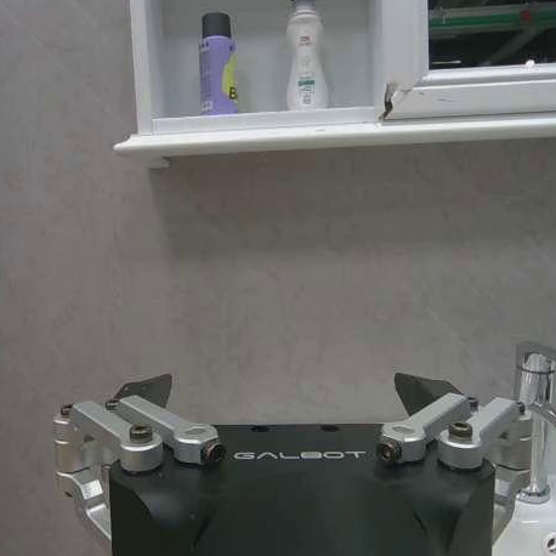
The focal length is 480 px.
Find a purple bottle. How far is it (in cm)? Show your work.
Location: (216, 64)
Edge pixels: (216, 12), (219, 114)
Size in the image = √((219 − 216)² + (114 − 12)²) = 102 px
Actual size ≈ 12.0 cm
Depth = focal length × actual size / size in the image = 480 × 12.0 / 102 = 56.5 cm
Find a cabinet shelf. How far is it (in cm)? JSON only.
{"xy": [270, 134], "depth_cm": 51.6}
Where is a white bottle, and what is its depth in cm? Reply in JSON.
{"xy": [305, 50], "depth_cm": 55.8}
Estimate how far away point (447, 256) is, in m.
0.627
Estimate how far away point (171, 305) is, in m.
0.669
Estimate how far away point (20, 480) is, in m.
0.718
